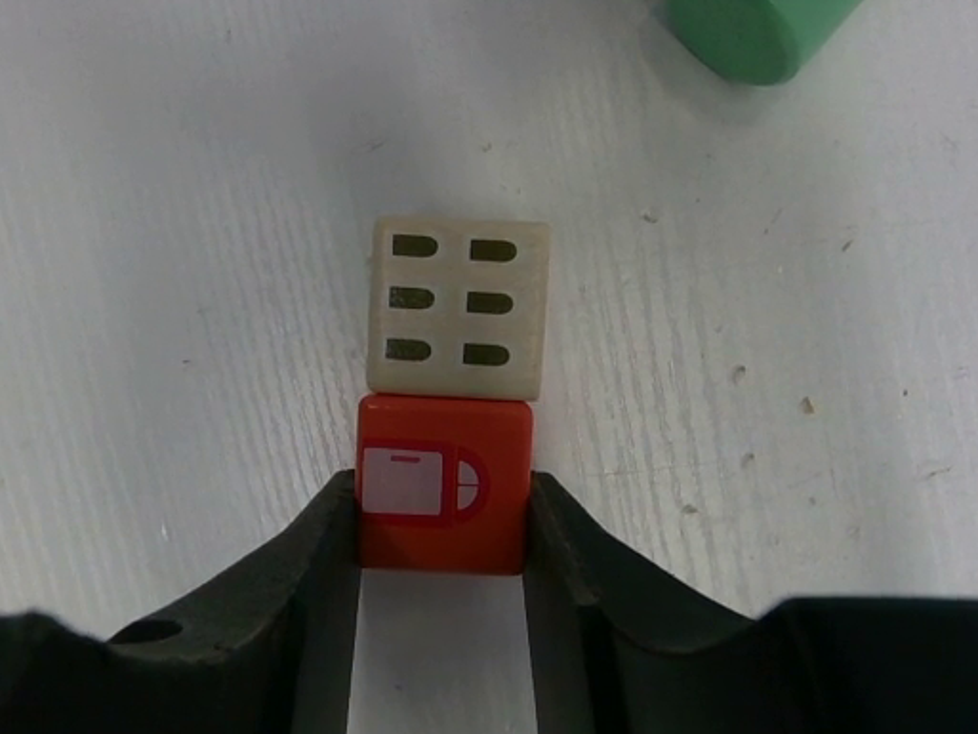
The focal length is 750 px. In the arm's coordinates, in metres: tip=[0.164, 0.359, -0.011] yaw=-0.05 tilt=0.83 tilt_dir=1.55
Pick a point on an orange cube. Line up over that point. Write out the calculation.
Orange cube: pixel (445, 464)
Spot straight below the gripper: (446, 471)
Offset right in the picture ≈ 0.001 m
Offset up in the picture ≈ 0.005 m
Picture right, in the arm's axes = (cos(yaw), sin(yaw)) = (cos(-0.05), sin(-0.05)) = (0.999, -0.050)
Picture up, in the arm's axes = (-sin(yaw), cos(yaw)) = (0.050, 0.999)
Move = offset right × picture right + offset up × picture up = 0.001 × (0.999, -0.050) + 0.005 × (0.050, 0.999) = (0.001, 0.005) m
Target = tip + move = (0.164, 0.359) + (0.001, 0.005) = (0.165, 0.364) m
Length of the move = √(0.001² + 0.005²) = 0.005 m
Lined up already (within 0.02 m)? 0.005 < 0.02, so yes
